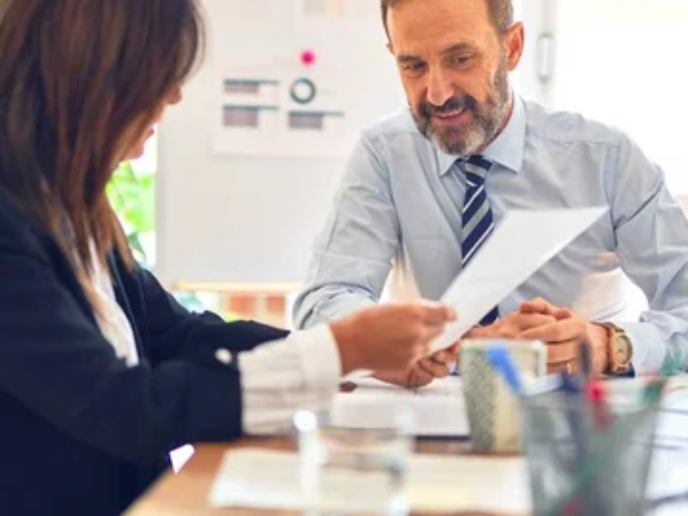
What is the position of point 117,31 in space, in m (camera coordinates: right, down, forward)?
(-0.24, -0.24, 1.53)

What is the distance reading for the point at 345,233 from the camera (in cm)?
236

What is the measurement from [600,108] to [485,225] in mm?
1254

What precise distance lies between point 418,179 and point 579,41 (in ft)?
4.05

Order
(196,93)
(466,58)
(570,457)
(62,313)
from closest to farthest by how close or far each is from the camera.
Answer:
(570,457), (62,313), (466,58), (196,93)

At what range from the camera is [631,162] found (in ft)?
7.93

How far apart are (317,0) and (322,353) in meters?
1.92

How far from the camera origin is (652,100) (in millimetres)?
3507

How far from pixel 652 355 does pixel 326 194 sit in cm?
139

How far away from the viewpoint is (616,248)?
2429 mm

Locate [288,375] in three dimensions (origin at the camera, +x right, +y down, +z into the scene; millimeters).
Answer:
(-56, 117, 1467)

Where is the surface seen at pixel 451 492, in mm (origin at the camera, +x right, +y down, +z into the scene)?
(98, 214, 1339)

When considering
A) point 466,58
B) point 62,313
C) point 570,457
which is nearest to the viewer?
point 570,457

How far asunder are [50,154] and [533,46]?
207cm

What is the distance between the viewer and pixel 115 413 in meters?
1.39

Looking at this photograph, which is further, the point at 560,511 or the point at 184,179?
the point at 184,179

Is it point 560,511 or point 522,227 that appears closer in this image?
point 560,511

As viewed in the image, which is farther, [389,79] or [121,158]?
[389,79]

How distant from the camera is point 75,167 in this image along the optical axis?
5.02 feet

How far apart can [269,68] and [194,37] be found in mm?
1687

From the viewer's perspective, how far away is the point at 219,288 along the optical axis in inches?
129

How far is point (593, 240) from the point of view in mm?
2415

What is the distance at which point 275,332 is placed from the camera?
1.92 meters
